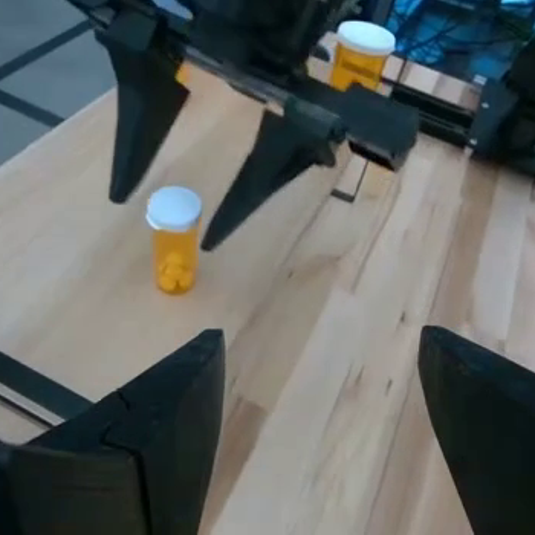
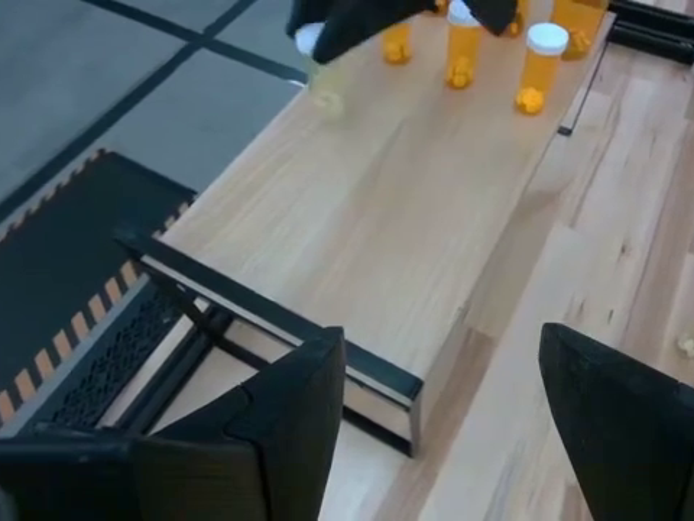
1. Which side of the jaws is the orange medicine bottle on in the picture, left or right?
right
